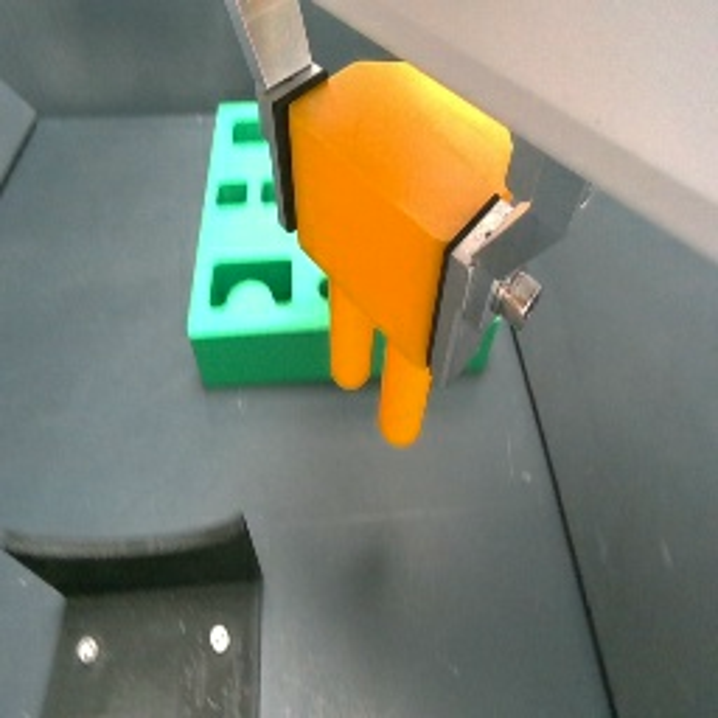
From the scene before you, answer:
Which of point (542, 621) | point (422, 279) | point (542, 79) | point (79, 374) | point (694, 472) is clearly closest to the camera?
point (542, 79)

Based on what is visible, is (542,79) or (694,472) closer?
(542,79)

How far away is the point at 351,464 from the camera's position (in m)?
0.323

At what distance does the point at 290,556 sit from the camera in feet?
0.953

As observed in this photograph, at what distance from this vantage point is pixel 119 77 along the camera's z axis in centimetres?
49.7

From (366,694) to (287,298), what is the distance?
0.230m

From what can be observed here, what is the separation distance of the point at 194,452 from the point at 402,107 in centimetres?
25.3

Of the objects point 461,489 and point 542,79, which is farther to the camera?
point 461,489

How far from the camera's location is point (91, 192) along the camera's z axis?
455mm

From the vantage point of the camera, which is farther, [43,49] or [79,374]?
[43,49]

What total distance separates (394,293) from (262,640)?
0.674ft

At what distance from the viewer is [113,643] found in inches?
10.12

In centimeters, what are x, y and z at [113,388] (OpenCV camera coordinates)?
(-18.9, 1.8, 34.6)

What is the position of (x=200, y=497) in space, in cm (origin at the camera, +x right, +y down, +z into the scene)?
(-10.6, 7.3, 30.7)

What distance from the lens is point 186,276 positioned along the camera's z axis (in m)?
0.405

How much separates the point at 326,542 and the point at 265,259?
0.170 metres

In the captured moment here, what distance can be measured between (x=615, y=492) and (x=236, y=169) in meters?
0.357

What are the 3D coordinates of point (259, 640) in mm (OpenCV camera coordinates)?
(-55, 128, 264)

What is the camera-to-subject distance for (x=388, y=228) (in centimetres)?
12.5

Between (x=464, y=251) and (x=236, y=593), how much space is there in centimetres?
23.3

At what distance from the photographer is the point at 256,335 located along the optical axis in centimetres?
31.5

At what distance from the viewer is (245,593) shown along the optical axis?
0.273m

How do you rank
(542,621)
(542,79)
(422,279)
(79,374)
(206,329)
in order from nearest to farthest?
(542,79)
(422,279)
(542,621)
(206,329)
(79,374)
